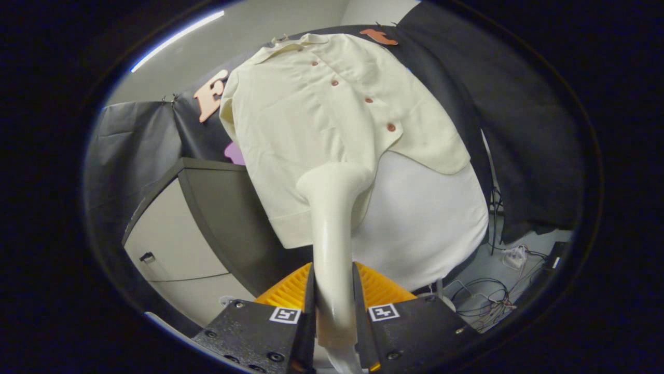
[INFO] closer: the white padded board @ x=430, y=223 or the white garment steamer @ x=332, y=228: white garment steamer
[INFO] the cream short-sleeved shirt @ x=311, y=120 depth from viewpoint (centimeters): 26.6
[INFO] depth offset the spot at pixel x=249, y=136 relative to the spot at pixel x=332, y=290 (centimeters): 15.9
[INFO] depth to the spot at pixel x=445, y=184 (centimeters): 25.2
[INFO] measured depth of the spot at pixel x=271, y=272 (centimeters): 22.8
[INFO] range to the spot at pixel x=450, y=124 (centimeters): 24.9
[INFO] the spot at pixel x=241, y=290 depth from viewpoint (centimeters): 16.5
